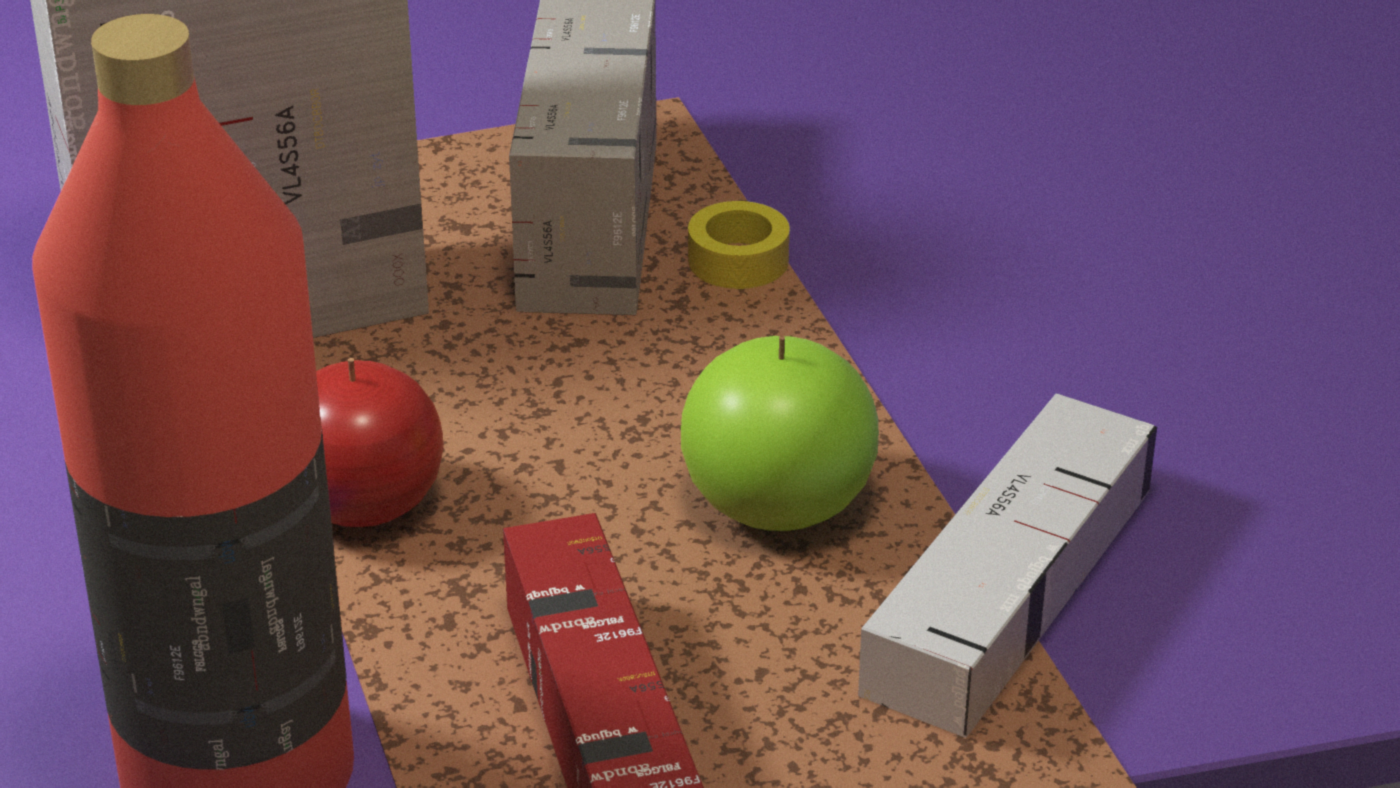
(1) Camera distance of the bottle at (193, 438)?
Solution: About 0.88 meters.
(2) The surface at (267, 178) further away than the surface at (693, 115)?
Solution: Nope.
(3) Measure the bottle at (193, 438) to the box at (584, 157), straight line.
Solution: About 0.38 meters.
(4) Give me the range from the camera to the box at (584, 157).
Solution: About 1.22 meters.
